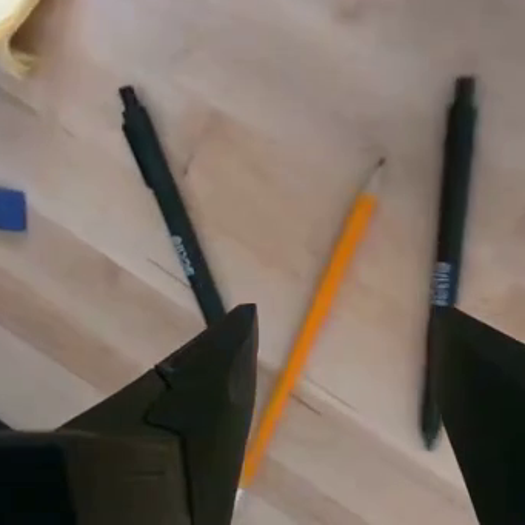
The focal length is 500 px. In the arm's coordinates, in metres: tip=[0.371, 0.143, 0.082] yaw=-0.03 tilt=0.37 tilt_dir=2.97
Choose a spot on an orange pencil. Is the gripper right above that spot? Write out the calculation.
Orange pencil: at (365, 200)
Where the gripper would land: (416, 226)
Gap right in the image ≈ -0.020 m
Gap up in the image ≈ 0.008 m
Image right, in the arm's axes = (cos(yaw), sin(yaw)) = (cos(-0.03), sin(-0.03)) = (1.000, -0.030)
Image up, in the arm's axes = (-sin(yaw), cos(yaw)) = (0.030, 1.000)
Move = gap right × image right + gap up × image up = -0.020 × (1.000, -0.030) + 0.008 × (0.030, 1.000) = (-0.020, 0.009) m
Target = tip + move = (0.371, 0.143) + (-0.020, 0.009) = (0.351, 0.152) m
Length of the move = √((-0.020)² + 0.009²) = 0.022 m
Lined up (within 0.02 m)? 0.022 ≥ 0.02, so no
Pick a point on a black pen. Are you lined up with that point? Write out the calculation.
Black pen: at (140, 131)
Where the gripper would land: (416, 226)
Gap right in the image ≈ -0.114 m
Gap up in the image ≈ 0.032 m
Image right, in the arm's axes = (cos(yaw), sin(yaw)) = (cos(-0.03), sin(-0.03)) = (1.000, -0.030)
Image up, in the arm's axes = (-sin(yaw), cos(yaw)) = (0.030, 1.000)
Move = gap right × image right + gap up × image up = -0.114 × (1.000, -0.030) + 0.032 × (0.030, 1.000) = (-0.113, 0.035) m
Target = tip + move = (0.371, 0.143) + (-0.113, 0.035) = (0.258, 0.178) m
Length of the move = √((-0.113)² + 0.035²) = 0.118 m
Lined up (within 0.02 m)? 0.118 ≥ 0.02, so no
